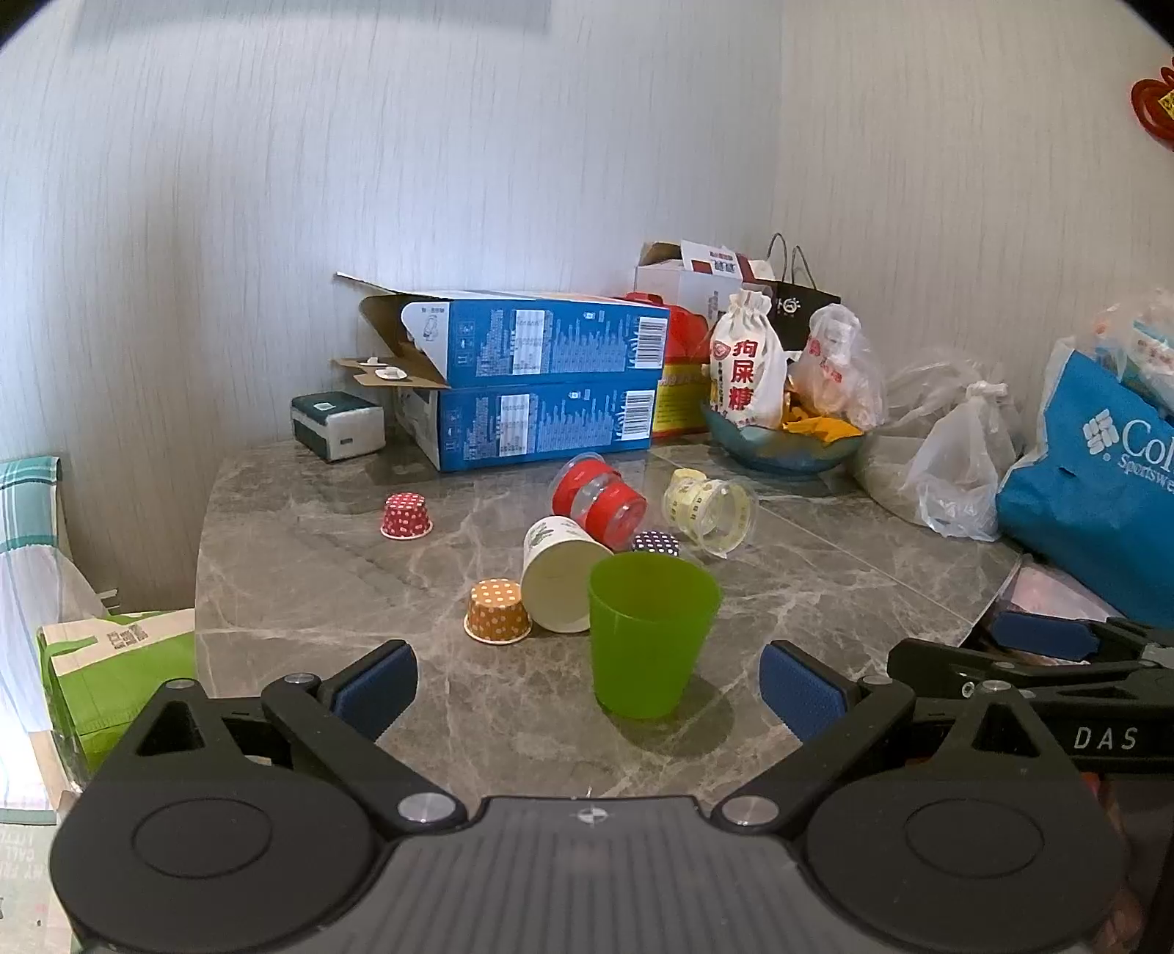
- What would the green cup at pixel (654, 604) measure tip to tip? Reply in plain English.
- About 10 centimetres.
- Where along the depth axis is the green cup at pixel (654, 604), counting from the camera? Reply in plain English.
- Its depth is about 33 centimetres.
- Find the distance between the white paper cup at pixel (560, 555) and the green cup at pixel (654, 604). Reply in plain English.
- It's about 8 centimetres.
